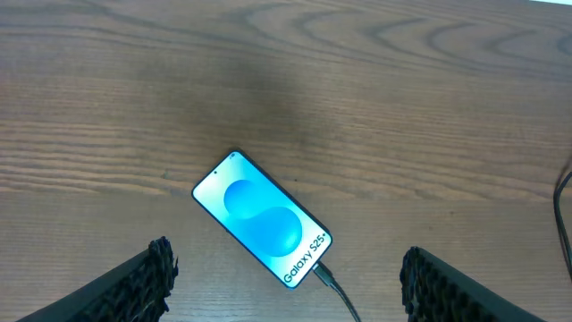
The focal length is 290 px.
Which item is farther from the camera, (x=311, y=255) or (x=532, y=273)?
(x=532, y=273)

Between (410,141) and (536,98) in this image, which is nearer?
(410,141)

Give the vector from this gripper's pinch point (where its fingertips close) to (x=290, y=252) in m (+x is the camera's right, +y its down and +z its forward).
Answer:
(0.004, 0.067, 0.224)

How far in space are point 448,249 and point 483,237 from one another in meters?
0.054

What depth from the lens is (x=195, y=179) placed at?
33.6cm

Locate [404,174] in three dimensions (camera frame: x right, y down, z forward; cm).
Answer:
(15.0, 1.8, 37.4)

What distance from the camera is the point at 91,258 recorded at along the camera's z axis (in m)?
0.299

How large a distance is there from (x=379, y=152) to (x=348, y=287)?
170mm

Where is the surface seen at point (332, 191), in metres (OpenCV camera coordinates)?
(0.054, 0.037, 0.355)

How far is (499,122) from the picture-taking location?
0.419 m

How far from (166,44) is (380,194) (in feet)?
1.109

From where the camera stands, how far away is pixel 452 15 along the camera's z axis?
46.6 cm

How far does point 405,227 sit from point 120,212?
330 mm

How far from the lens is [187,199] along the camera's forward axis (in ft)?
1.078

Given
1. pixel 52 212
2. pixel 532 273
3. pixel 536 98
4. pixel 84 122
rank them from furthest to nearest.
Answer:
pixel 536 98
pixel 532 273
pixel 84 122
pixel 52 212

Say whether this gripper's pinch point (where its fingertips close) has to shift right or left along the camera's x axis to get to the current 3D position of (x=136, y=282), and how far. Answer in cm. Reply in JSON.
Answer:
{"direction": "left", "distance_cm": 4.1}

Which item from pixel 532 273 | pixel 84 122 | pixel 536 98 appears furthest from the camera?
pixel 536 98

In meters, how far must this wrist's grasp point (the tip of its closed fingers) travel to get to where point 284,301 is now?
0.247

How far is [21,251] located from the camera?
0.957 feet

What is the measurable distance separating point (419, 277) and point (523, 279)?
1.255ft

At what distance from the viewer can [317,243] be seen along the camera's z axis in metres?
0.326

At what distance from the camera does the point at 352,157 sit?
37.1cm

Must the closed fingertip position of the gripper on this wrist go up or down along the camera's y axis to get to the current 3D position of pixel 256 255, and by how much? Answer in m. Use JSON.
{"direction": "down", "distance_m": 0.068}

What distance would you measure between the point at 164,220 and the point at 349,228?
0.696 feet

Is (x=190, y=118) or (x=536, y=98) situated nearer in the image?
(x=190, y=118)

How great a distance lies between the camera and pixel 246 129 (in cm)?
36.2

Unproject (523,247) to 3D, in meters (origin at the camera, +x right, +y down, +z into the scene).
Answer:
(0.301, 0.110, 0.368)
